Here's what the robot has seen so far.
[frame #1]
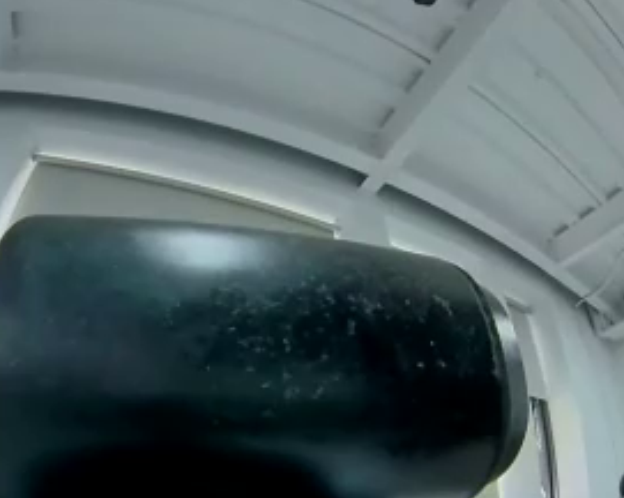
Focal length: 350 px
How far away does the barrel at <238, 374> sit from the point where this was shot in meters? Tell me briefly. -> 0.07 m or so.
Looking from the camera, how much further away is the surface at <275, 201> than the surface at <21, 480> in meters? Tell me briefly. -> by 1.92 m
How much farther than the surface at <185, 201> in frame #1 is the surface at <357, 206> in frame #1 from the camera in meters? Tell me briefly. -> The gap is 0.36 m.
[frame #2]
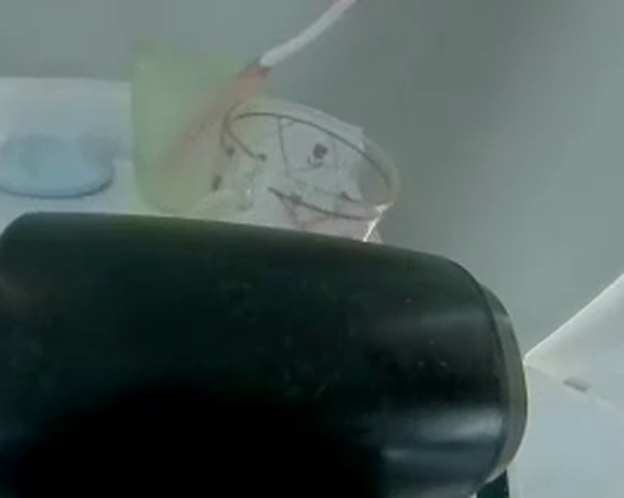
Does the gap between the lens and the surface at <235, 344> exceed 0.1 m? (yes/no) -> No.
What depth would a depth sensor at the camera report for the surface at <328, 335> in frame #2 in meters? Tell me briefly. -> Close to 0.08 m.
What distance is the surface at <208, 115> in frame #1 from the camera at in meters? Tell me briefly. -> 1.67 m, roughly.
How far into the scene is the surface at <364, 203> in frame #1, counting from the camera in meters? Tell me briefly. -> I'd estimate 2.13 m.
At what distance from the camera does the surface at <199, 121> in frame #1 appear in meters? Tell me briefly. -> The surface at <199, 121> in frame #1 sits about 1.86 m away.
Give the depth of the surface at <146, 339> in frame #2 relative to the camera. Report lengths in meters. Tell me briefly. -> Approximately 0.06 m.
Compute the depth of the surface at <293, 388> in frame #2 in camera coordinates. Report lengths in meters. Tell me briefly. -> 0.07 m, roughly.
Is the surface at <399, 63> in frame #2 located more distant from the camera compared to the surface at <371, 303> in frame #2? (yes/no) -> Yes.
